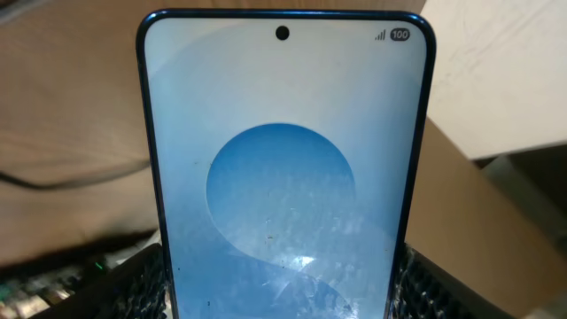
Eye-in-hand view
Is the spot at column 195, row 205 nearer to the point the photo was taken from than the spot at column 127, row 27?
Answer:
Yep
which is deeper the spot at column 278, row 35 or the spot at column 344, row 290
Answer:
spot at column 344, row 290
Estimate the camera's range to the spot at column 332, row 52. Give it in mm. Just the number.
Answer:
69
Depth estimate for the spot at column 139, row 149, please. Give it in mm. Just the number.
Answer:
331
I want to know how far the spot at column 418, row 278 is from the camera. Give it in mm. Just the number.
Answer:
79
